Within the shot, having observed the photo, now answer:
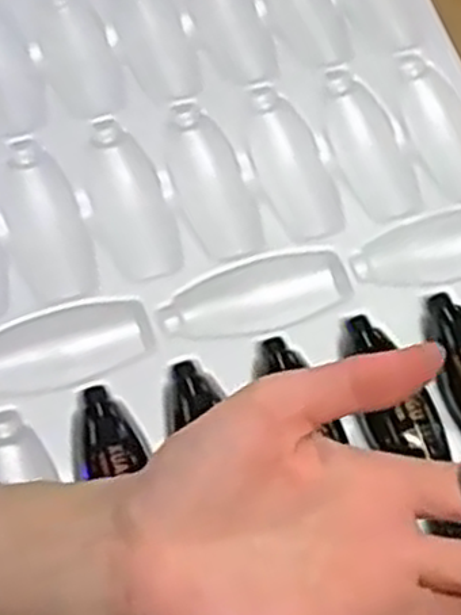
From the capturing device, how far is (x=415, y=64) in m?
0.63

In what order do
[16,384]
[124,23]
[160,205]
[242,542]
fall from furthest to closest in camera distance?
[124,23] > [160,205] > [16,384] > [242,542]

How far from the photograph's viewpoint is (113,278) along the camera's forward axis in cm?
54.4

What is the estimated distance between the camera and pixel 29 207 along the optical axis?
0.57m

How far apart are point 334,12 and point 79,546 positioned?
0.45m

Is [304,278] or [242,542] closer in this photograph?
[242,542]

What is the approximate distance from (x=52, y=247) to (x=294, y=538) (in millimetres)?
310

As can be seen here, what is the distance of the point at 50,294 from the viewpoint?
53.7 centimetres

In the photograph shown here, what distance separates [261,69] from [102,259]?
0.17 metres

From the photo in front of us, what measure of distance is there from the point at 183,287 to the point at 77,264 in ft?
0.20

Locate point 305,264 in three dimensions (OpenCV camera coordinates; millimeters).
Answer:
(44, -24, 560)

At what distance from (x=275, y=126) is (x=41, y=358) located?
0.691 feet

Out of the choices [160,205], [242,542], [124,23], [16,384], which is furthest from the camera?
[124,23]

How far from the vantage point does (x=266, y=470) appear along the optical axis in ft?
0.95

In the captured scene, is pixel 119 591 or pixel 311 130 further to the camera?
pixel 311 130

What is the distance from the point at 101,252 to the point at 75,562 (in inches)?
10.76

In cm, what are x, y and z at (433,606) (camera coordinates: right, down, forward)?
(5.9, 8.8, 27.4)

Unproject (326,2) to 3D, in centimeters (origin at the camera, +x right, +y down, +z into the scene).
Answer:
(6.4, -20.3, 65.0)

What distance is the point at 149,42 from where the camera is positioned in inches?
24.77

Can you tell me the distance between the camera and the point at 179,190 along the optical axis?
0.58 meters

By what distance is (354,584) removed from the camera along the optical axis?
0.28 meters

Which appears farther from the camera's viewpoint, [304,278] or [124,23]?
[124,23]

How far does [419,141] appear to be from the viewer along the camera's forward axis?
0.61m
